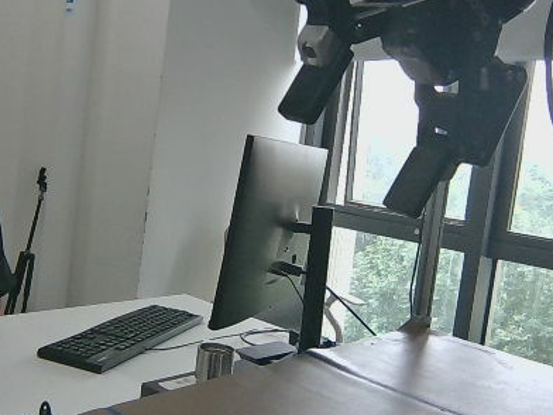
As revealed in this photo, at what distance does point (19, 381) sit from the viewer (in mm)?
1060

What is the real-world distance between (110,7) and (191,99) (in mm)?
479

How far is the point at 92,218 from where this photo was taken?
2.566 metres

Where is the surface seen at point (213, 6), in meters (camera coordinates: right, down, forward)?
(-0.244, -0.781, 2.533)

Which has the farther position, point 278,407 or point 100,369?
point 100,369

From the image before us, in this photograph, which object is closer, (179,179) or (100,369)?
(100,369)

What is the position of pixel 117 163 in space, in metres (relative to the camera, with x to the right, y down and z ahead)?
(-0.610, -0.171, 2.490)

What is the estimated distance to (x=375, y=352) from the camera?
116.4 centimetres

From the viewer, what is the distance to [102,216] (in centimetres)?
253.5

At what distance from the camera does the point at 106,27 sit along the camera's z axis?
2526mm

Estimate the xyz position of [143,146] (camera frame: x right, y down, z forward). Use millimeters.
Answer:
(-496, -228, 2415)

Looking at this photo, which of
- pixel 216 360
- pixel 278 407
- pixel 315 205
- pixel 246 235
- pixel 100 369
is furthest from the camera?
pixel 315 205

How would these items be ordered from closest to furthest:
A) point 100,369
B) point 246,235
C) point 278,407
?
point 278,407 → point 246,235 → point 100,369

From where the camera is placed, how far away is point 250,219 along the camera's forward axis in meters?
1.069

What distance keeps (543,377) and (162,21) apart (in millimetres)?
1778

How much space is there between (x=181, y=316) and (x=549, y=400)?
0.799 meters

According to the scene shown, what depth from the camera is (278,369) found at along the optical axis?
1.009 m

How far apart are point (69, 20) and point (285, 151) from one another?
5.683ft

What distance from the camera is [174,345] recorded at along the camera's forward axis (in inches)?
53.58

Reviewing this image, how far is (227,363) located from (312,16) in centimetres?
76.7

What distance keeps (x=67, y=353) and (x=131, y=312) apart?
328mm

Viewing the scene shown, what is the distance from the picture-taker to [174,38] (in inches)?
94.43

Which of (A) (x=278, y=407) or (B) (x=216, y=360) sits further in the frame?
(B) (x=216, y=360)
